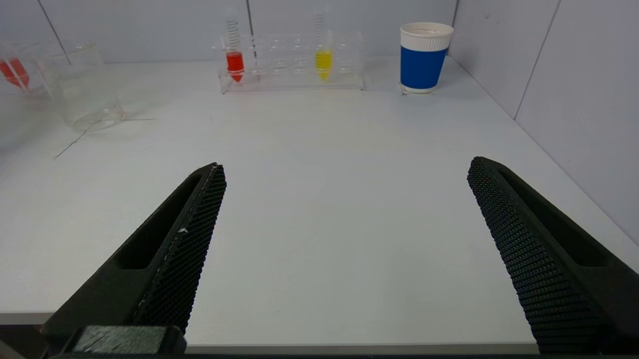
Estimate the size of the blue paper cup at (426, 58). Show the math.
Actual span ~ 11.2 cm
Edge pixels: (426, 22), (426, 92)
Apparent span = 92 - 22 = 70 px
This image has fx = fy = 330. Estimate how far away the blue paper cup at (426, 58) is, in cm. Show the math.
Depth = focal length * actual span / apparent span = 330 * 11.2 / 70 = 52.8 cm
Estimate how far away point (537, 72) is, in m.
0.392
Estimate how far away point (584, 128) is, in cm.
32.6
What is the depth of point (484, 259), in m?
0.265
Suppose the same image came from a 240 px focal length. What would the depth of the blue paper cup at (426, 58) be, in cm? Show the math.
Depth = focal length * actual span / apparent span = 240 * 11.2 / 70 = 38.4 cm
